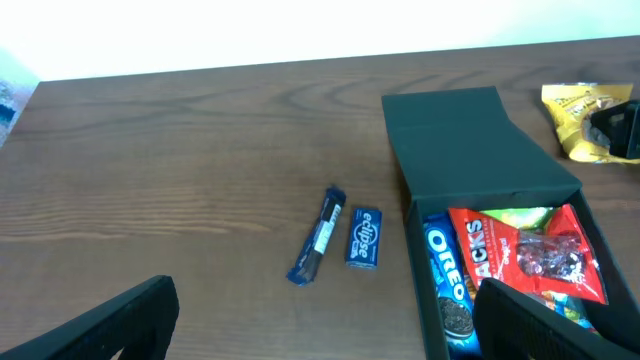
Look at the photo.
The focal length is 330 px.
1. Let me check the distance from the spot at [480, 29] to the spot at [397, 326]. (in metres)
0.549 m
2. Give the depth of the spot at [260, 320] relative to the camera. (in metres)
0.412 m
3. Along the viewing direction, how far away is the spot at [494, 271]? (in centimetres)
35.7 cm
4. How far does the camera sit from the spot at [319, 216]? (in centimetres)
45.1 cm
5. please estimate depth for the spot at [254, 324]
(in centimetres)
41.0 cm
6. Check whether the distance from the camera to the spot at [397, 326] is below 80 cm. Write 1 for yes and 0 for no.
1
